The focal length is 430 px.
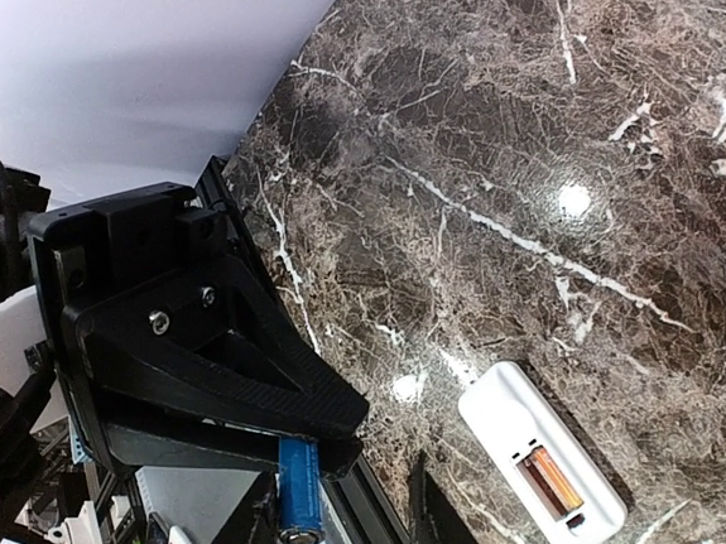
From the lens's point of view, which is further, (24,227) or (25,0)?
(25,0)

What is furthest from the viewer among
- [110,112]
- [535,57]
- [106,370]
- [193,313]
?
[110,112]

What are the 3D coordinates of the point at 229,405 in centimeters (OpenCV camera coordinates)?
(-3.4, 3.4, 10.4)

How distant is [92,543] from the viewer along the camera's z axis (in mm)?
679

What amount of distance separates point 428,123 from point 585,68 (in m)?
0.141

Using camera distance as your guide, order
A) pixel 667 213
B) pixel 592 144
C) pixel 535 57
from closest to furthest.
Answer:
pixel 667 213
pixel 592 144
pixel 535 57

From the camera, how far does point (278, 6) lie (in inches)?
19.16

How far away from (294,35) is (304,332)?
399 millimetres

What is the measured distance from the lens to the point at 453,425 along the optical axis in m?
0.286

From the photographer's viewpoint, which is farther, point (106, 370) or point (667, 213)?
point (667, 213)

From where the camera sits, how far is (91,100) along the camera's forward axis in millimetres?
466

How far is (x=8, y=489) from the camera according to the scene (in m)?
0.074

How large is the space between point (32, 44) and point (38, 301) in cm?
50.0

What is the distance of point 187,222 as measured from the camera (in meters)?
0.136

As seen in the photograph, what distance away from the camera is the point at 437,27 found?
364 mm

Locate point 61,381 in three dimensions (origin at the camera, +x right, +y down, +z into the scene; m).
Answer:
(-0.103, 0.038, 0.120)

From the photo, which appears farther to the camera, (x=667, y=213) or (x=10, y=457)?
(x=667, y=213)

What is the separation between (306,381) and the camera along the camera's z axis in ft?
0.396

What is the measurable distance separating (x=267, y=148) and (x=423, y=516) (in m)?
0.509

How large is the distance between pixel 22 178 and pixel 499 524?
1.208 feet

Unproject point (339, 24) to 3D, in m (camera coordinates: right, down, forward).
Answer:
(-0.027, -0.305, 0.473)

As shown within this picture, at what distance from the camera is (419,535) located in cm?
7.6

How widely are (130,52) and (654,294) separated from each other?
597 mm
